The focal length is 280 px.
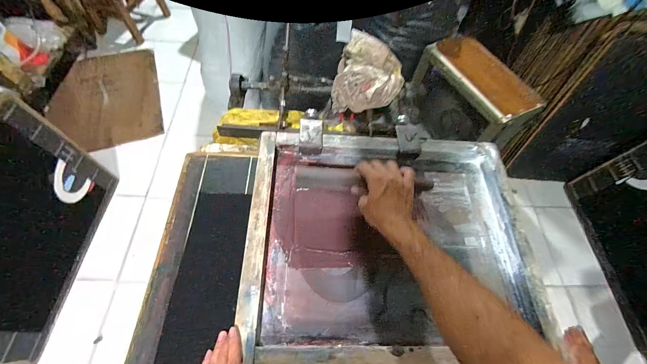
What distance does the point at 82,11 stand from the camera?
177.6cm

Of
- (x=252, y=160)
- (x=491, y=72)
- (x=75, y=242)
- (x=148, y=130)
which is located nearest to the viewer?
(x=252, y=160)

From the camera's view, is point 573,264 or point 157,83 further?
point 157,83

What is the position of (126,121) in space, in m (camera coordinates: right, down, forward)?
(-1.180, -0.362, 1.689)

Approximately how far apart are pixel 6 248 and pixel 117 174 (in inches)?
22.12

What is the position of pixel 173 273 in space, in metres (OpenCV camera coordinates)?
(-0.281, 0.172, 0.530)

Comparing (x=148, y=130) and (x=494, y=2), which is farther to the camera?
(x=148, y=130)

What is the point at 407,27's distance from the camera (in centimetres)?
120.2

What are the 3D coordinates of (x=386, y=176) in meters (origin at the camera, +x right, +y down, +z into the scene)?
(0.102, -0.008, 0.457)

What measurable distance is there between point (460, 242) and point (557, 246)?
3.925 ft

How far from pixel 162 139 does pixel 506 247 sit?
5.531 feet

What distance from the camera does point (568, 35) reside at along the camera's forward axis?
1.147 metres

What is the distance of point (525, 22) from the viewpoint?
4.145 feet

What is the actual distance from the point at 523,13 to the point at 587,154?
2.568 feet

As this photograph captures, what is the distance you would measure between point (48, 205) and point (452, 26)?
1.859 meters

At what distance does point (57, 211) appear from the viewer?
116.3 cm

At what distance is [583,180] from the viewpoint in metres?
1.492

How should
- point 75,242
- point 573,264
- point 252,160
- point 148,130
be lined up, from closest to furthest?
point 252,160 → point 75,242 → point 573,264 → point 148,130

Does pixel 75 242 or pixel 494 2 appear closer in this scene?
pixel 75 242

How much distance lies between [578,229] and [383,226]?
1.570 metres

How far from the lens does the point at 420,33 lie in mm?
1218

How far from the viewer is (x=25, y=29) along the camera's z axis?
1.551 metres

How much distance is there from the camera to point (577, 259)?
4.519 feet
